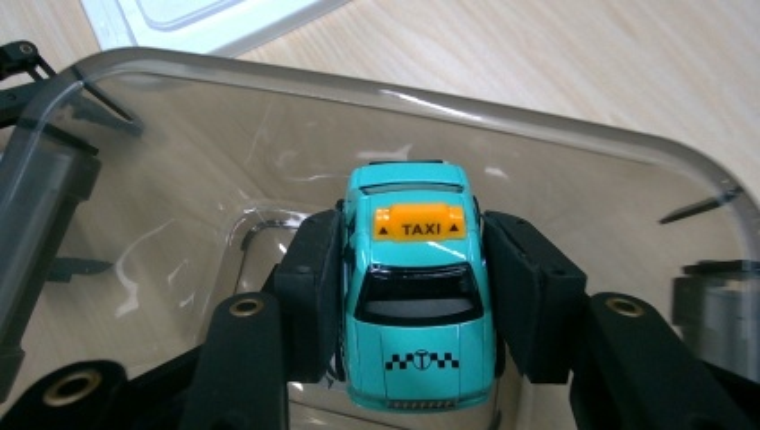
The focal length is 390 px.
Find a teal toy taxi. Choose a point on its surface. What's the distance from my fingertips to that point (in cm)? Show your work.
Where the fingertips would meet: pixel (410, 237), depth ≈ 11.2 cm
Teal toy taxi: pixel (418, 341), depth ≈ 8.1 cm
Ahead = object depth - fingertip depth = 8.1 - 11.2 = -3.1 cm
Right of the fingertips ≈ -0.1 cm
Down from the fingertips ≈ 2.0 cm
Distance = sqrt(ahead^2 + right^2 + down^2) = sqrt((-3.1)^2 + (-0.1)^2 + 2.0^2) = 3.7 cm
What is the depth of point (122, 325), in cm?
24.2
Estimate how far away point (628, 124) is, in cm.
25.9
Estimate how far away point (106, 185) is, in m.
0.264
